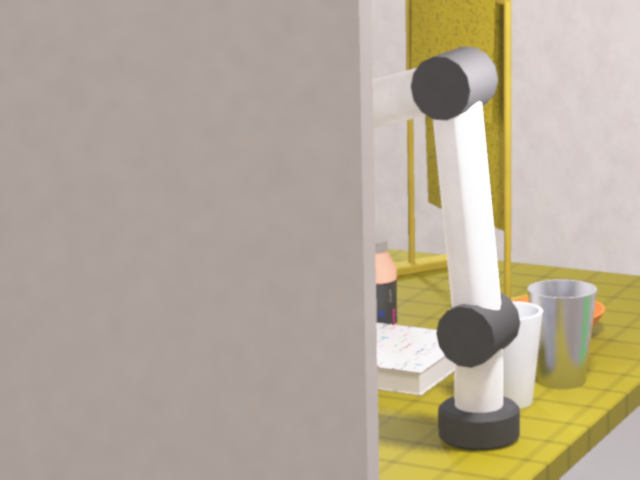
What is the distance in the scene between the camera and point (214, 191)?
149.7 cm

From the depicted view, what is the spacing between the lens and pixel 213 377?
1.537m

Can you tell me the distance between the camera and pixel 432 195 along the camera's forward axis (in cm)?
252.8

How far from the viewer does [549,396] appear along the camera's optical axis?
2.066m

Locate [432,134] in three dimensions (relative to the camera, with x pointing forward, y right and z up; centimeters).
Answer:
(250.1, 14.5, 13.6)

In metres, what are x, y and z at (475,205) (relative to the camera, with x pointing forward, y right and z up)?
(1.872, 0.150, 0.033)

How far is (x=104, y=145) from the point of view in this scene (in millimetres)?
1536

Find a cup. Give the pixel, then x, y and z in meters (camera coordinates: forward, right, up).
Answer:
(563, 331), at (2.064, 0.260, -0.098)

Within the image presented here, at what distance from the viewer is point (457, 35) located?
2382 mm

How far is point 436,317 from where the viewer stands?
2363mm

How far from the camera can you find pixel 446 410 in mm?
1924

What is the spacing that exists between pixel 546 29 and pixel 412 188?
227.2 cm

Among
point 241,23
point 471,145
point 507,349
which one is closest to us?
point 241,23

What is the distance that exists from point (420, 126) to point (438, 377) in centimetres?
302.9

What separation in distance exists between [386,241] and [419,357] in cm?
19.6

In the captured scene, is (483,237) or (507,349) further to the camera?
(507,349)

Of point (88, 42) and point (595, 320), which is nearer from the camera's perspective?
point (88, 42)

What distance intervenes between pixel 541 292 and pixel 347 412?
2.206 ft
